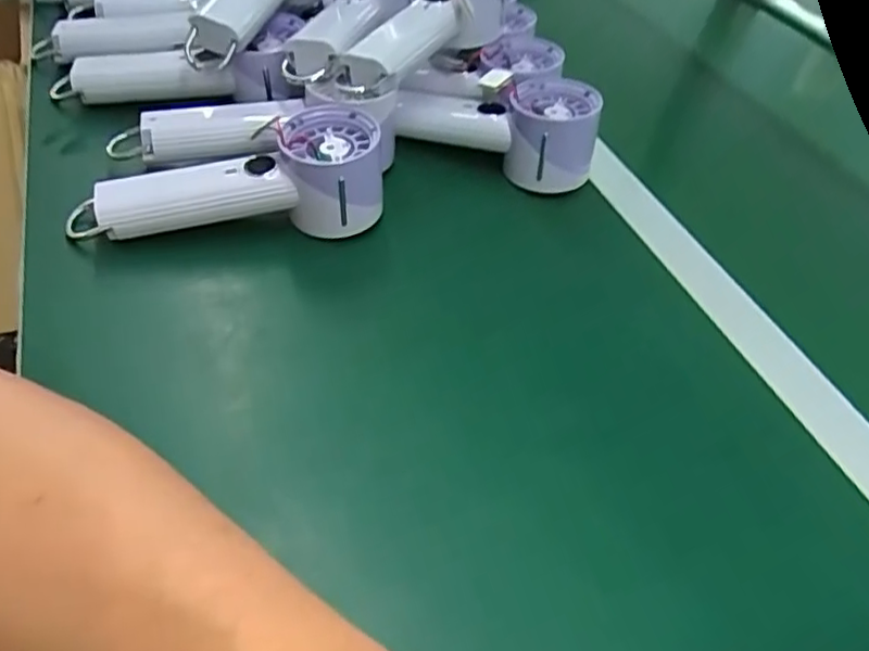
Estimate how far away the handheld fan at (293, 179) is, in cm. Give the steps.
Opposite edges: (69, 213), (383, 211)
Actual span ≈ 19.2 cm
Span in the image = √((383 − 69)² + (213 − 211)²) = 314 px
Focal length ≈ 700 px
Depth = focal length × actual span ÷ span in the image = 700 × 19.2 ÷ 314 = 42.8 cm
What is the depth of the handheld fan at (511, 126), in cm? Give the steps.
Opposite edges: (397, 130), (598, 130)
Actual span ≈ 14.4 cm
Span in the image = 598 − 397 = 201 px
Depth = focal length × actual span ÷ span in the image = 700 × 14.4 ÷ 201 = 50.1 cm
